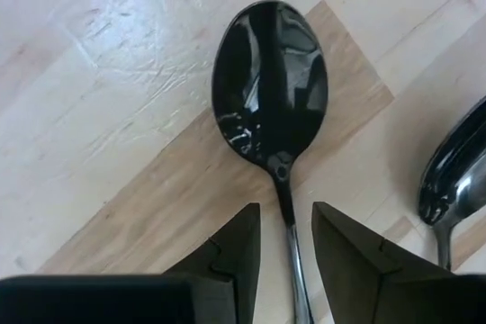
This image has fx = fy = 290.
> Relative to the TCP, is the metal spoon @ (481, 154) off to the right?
yes
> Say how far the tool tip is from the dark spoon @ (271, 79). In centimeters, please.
approx. 5.0 centimeters
